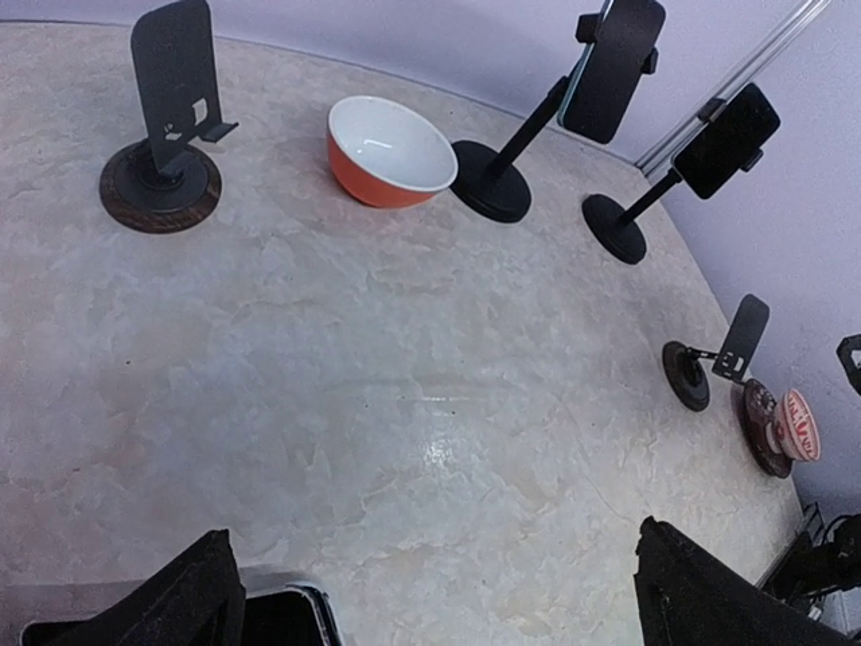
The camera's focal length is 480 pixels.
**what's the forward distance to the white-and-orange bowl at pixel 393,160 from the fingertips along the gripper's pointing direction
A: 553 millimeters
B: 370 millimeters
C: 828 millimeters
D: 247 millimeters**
B

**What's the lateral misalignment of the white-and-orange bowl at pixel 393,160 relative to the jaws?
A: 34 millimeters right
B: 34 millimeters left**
B

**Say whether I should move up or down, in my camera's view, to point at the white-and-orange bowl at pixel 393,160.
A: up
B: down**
A

